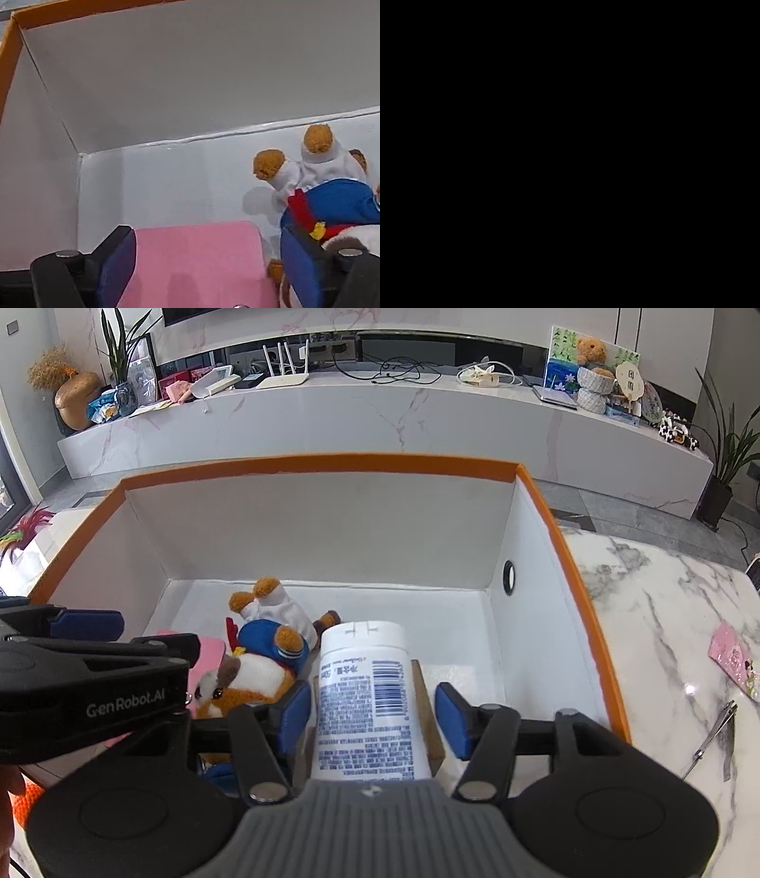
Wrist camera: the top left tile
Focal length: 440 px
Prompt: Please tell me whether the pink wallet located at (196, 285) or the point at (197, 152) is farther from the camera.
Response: Looks like the point at (197, 152).

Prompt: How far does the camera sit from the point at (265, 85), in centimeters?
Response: Looks like 22.9 cm.

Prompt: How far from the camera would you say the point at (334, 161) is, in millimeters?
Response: 183 mm or so.

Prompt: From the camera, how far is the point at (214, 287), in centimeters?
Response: 18.7 cm or so.

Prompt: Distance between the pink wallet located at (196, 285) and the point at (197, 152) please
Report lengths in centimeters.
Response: It comes to 8.9 cm.

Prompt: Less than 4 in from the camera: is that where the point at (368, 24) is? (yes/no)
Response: no

